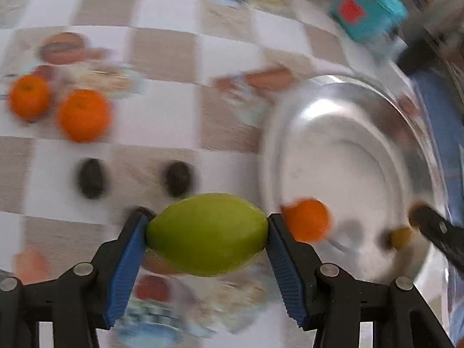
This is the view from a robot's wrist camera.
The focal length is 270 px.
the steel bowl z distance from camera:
9.8 in
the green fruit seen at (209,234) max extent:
2.0 in
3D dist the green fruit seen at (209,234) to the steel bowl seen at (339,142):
8.1 in
